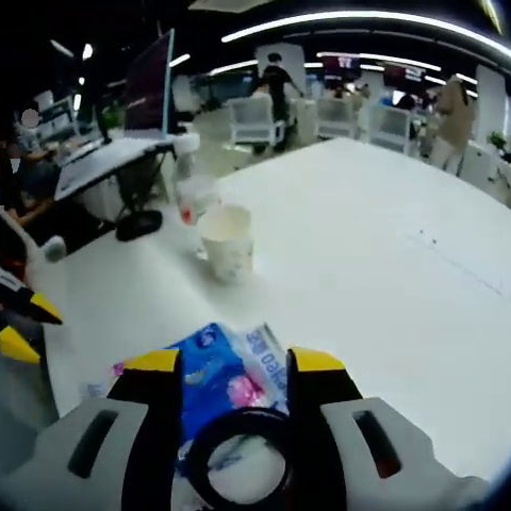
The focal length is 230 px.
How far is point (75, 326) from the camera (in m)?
0.258
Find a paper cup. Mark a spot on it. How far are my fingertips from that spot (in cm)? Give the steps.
Where the fingertips would meet: at (246, 341), depth ≈ 12.8 cm
Paper cup: at (223, 226), depth ≈ 26.0 cm
Ahead = object depth − fingertip depth = 26.0 − 12.8 = 13.2 cm
Right of the fingertips ≈ -1.6 cm
Down from the fingertips ≈ -8.2 cm
Total distance = √(ahead² + right² + down²) = √(13.2² + (-1.6)² + (-8.2)²) = 15.6 cm
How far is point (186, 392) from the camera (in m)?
0.153
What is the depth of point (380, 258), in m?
0.277
